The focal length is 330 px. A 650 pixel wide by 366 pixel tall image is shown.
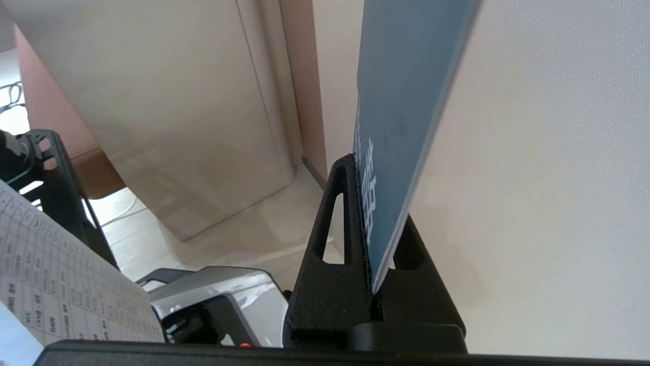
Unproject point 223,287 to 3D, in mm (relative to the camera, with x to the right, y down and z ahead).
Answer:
(-227, 229, 729)

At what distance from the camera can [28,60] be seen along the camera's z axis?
925 mm

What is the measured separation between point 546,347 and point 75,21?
0.852 m

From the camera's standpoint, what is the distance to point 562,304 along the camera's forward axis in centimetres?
33.3

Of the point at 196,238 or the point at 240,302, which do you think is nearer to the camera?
the point at 240,302

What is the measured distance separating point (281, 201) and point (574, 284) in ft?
2.991

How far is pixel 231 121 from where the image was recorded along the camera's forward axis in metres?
0.858

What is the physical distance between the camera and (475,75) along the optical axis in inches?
10.58

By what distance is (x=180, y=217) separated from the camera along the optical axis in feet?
3.243

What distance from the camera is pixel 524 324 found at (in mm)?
416

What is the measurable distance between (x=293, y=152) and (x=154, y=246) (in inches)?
21.63

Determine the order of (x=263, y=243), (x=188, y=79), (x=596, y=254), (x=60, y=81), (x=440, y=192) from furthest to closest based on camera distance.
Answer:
(x=263, y=243)
(x=188, y=79)
(x=60, y=81)
(x=440, y=192)
(x=596, y=254)

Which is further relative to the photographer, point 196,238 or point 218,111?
point 196,238

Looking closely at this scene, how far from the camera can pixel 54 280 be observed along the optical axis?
297 millimetres

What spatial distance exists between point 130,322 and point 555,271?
45.5 cm

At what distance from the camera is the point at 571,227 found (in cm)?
27.1

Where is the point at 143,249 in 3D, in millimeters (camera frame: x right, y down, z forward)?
(-596, 212, 1071)

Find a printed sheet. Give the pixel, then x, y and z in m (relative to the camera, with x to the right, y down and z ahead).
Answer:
(56,300), at (-0.234, 0.101, 0.284)

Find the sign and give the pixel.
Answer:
(400, 127)
